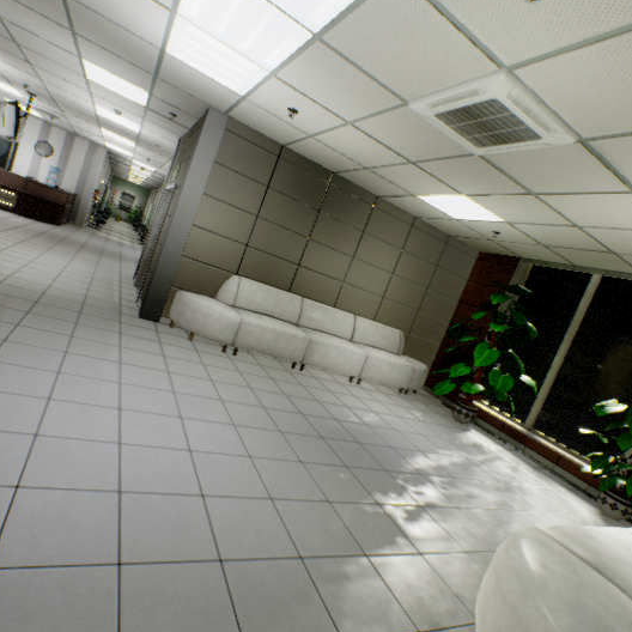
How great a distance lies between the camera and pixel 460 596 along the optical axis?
98.4 inches

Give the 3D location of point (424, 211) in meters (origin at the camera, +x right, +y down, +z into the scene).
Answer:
(1.90, -1.87, 6.89)

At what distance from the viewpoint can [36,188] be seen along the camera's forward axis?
37.5 feet

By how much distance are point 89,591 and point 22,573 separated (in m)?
0.28

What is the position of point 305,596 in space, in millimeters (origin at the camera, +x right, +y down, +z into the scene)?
(-59, 1448, 2008)

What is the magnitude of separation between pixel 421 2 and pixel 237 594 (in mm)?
3384

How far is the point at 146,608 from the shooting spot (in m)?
1.61

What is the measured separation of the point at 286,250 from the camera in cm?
653

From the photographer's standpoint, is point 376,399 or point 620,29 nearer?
point 620,29

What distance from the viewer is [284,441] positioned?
11.9 feet

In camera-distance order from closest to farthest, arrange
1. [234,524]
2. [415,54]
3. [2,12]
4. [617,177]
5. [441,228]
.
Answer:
[234,524], [415,54], [617,177], [2,12], [441,228]

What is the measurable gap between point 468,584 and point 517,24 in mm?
3477

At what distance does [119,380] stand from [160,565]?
6.85 feet

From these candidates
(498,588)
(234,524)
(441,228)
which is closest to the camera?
(498,588)

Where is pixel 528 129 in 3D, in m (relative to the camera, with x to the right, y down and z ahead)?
(1.68, -1.49, 3.12)

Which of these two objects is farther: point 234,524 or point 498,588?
point 234,524

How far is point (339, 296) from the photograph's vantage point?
725cm

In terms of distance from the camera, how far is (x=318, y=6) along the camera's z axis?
2.60 meters

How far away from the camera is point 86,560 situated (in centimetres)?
170

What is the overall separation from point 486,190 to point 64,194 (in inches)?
516

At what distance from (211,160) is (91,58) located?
6.96 ft

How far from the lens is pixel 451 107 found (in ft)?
10.4
